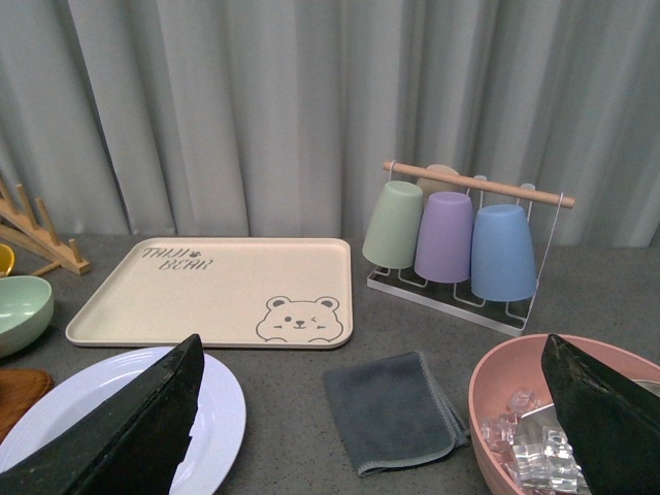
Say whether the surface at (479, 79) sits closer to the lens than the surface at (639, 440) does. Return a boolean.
false
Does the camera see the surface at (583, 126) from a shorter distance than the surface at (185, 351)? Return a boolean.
false
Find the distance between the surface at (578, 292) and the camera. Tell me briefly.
The surface at (578, 292) sits about 630 millimeters away.
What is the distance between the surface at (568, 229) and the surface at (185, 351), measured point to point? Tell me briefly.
About 818 millimeters.
